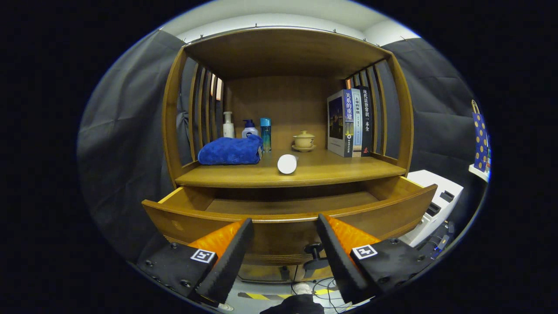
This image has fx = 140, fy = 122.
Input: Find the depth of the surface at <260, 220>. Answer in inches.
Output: 5.8 in.
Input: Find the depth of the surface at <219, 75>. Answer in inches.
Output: 17.4 in.
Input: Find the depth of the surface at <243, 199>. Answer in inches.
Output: 16.0 in.
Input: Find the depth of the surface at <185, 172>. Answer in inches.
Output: 11.7 in.
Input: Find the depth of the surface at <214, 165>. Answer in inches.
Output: 14.6 in.
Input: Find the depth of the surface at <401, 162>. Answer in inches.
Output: 11.1 in.
